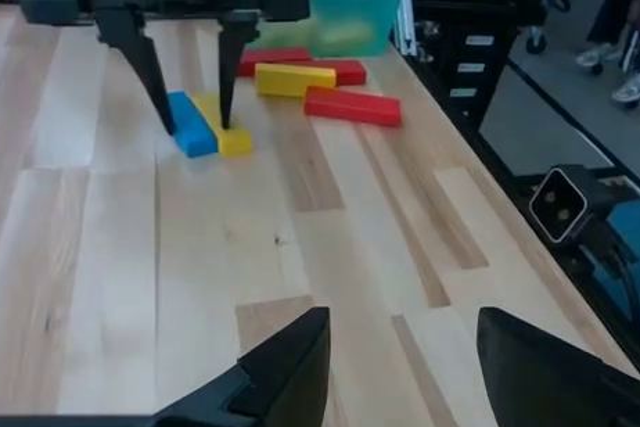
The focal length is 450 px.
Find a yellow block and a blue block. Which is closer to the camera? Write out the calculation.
Yellow block: pixel (280, 79), depth ≈ 42.2 cm
Blue block: pixel (193, 136), depth ≈ 34.8 cm
Comparison: 34.8 < 42.2
Closer: blue block
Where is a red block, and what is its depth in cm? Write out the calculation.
Location: (335, 103)
Opposite edges: (305, 99), (399, 113)
Apparent span = √((399 - 305)² + (113 - 99)²) = 95 px
Physical span ≈ 8.8 cm
Depth = focal length × physical span / apparent span = 450 × 8.8 / 95 = 41.7 cm
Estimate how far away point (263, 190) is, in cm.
33.8
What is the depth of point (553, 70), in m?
2.517
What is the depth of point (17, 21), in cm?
45.2
